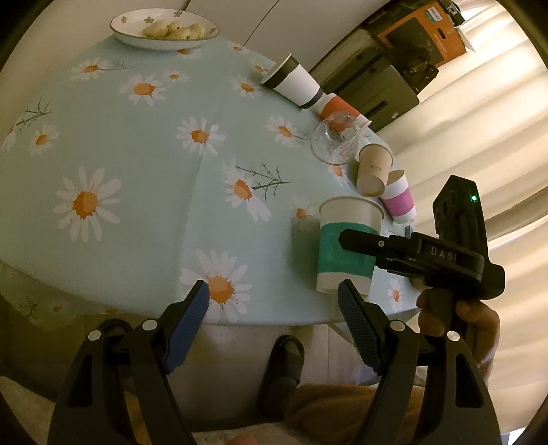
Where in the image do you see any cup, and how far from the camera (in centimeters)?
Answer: (339,260), 19 cm
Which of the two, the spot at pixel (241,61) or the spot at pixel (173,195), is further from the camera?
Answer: spot at pixel (241,61)
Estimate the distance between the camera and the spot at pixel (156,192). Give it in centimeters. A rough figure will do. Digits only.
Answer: 16
